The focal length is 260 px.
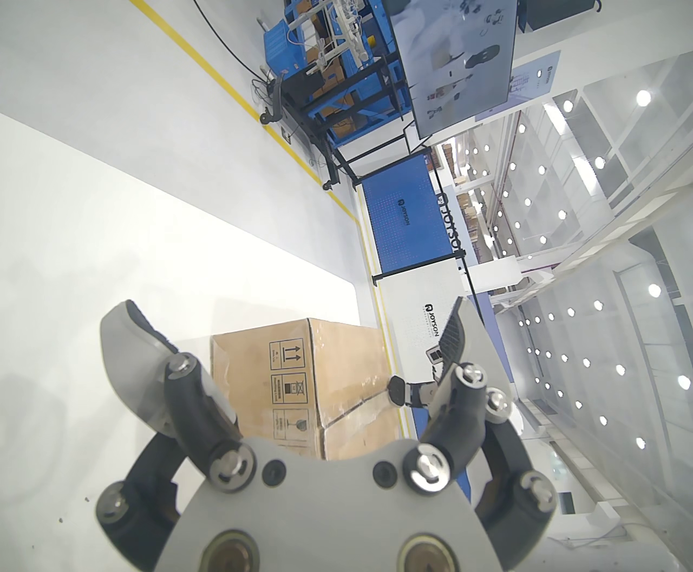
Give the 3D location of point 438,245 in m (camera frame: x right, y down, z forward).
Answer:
(1.289, -0.540, 3.084)

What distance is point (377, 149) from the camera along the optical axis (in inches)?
117.49

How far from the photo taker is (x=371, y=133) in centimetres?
304.5

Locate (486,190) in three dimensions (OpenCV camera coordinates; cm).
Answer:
(346.5, -223.8, 565.5)

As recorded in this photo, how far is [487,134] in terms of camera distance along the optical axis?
4.66 meters

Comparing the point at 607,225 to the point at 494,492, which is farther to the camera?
the point at 607,225

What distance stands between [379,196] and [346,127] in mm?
1016

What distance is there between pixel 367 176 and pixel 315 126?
1.45 meters

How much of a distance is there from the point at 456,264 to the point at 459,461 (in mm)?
3258

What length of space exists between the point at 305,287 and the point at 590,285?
5.99 meters

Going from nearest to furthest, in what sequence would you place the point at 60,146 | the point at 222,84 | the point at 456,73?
the point at 60,146
the point at 222,84
the point at 456,73

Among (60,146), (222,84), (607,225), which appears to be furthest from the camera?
(607,225)

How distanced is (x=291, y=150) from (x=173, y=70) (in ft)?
3.57

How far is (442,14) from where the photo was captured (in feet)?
5.05

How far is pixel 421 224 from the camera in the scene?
10.570 feet

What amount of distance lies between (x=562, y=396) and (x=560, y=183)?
458.0cm

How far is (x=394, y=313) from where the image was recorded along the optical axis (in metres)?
3.23

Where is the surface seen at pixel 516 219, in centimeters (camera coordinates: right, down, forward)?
(400.8, -154.0, 546.3)

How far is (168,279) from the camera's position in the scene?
1.083ft

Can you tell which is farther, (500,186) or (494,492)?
(500,186)

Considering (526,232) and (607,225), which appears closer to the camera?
(607,225)

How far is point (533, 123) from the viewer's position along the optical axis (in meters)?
4.12

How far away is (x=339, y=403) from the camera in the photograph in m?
0.32
